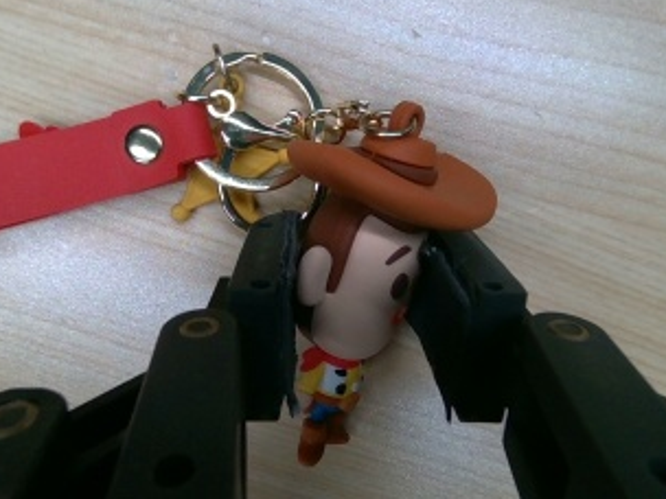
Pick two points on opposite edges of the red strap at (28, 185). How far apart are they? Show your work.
Physical size ≈ 1.5 cm
Edges: (15, 141), (38, 217)
Apparent size = sqrt((38 - 15)^2 + (217 - 141)^2) = 79 px
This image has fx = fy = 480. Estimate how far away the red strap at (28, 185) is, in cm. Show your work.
Depth = focal length * physical size / apparent size = 480 * 1.5 / 79 = 9.1 cm
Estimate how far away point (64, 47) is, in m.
0.103
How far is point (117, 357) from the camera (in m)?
0.111
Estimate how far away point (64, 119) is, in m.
0.105
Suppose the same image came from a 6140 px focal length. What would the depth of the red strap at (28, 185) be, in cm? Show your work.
Depth = focal length * physical size / apparent size = 6140 * 1.5 / 79 = 116.6 cm
